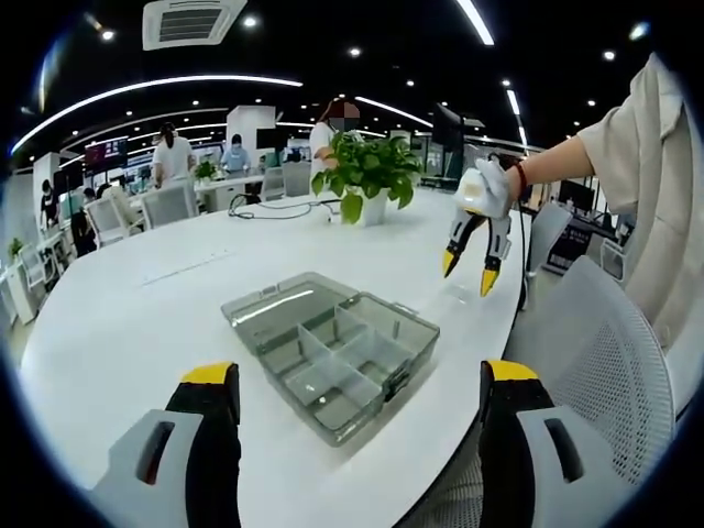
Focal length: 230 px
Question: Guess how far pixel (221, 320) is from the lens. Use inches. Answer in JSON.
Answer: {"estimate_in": 11.5}

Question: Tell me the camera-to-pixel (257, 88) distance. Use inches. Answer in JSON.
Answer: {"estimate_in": 144.5}

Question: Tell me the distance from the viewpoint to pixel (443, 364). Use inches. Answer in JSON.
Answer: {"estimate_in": 9.5}

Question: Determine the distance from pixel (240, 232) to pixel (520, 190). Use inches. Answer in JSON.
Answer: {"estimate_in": 28.6}

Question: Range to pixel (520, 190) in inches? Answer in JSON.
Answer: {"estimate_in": 11.1}

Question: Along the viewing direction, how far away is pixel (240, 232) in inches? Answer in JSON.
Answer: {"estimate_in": 25.9}

